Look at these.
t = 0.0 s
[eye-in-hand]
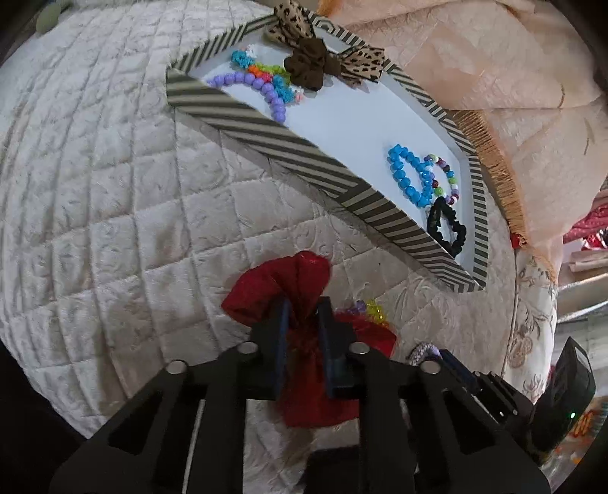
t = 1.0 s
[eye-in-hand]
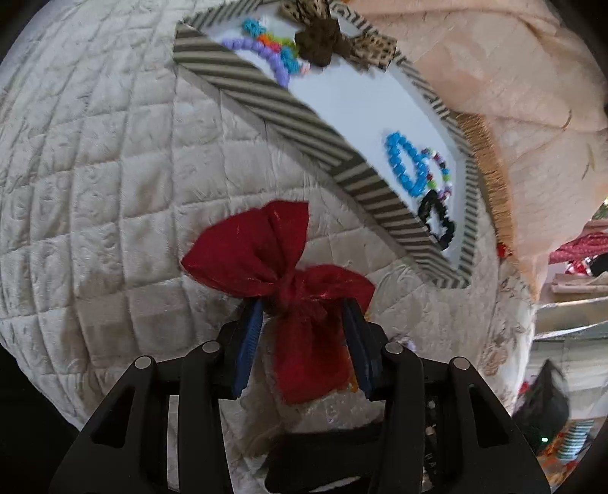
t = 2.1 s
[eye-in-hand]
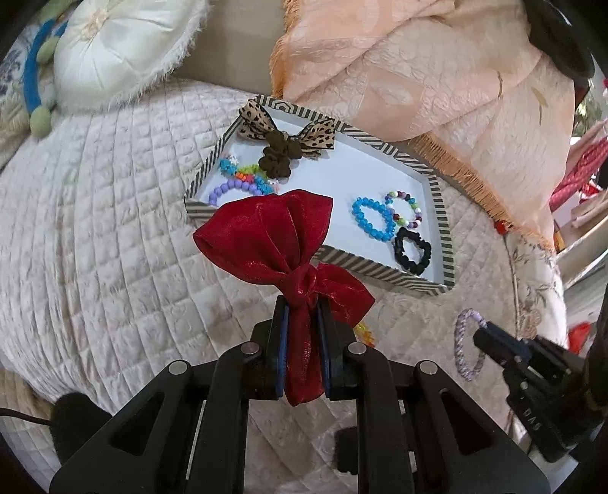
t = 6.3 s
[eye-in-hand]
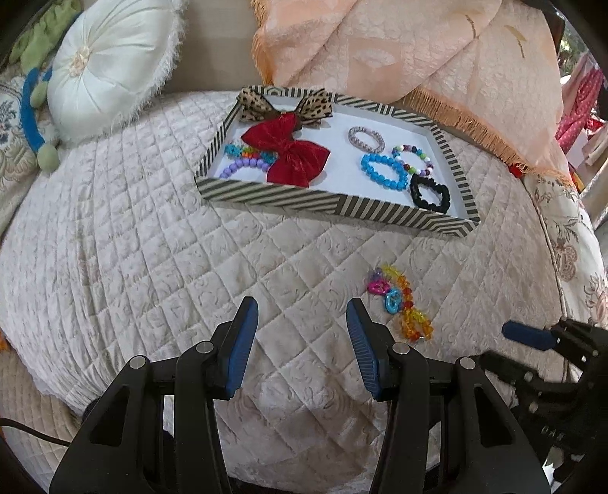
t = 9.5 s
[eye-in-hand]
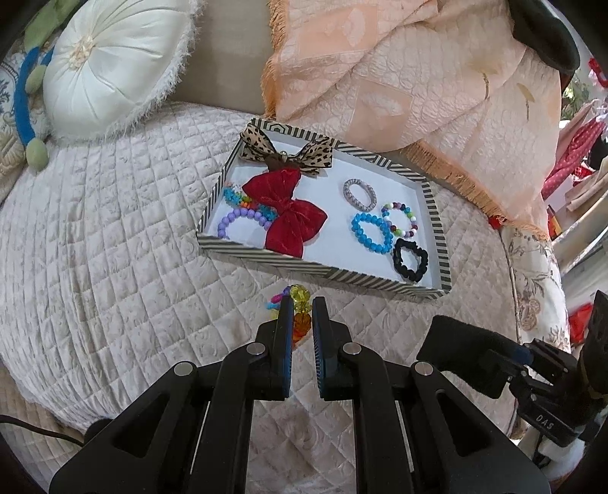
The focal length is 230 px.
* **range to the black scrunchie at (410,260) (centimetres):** 32.0
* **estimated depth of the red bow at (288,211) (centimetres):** 26.8
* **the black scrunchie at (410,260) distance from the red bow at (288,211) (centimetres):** 19.3
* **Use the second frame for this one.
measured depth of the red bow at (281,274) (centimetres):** 11.6
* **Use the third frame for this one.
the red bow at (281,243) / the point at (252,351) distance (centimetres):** 5.2
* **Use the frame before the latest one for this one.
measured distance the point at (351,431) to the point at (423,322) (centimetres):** 11.8
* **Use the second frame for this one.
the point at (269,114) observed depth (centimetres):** 13.0
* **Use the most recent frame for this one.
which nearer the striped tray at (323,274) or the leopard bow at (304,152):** striped tray
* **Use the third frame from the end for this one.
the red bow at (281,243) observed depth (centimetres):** 10.9
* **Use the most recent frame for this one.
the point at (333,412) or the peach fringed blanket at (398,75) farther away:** peach fringed blanket at (398,75)
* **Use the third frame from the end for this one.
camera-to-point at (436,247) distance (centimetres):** 30.7
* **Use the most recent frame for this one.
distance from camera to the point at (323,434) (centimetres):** 18.4
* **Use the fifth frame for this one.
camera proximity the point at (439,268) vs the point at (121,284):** point at (121,284)
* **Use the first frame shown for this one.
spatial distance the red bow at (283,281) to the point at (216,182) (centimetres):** 7.3
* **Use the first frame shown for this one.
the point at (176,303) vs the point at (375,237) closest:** point at (176,303)
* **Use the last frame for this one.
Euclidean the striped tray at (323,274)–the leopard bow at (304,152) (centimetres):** 17.6
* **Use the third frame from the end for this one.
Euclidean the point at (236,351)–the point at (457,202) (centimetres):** 50.9
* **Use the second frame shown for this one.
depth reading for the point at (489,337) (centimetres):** 38.3
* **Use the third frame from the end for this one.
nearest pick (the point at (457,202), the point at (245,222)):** point at (245,222)
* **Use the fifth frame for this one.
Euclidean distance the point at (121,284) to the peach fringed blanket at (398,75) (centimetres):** 51.2
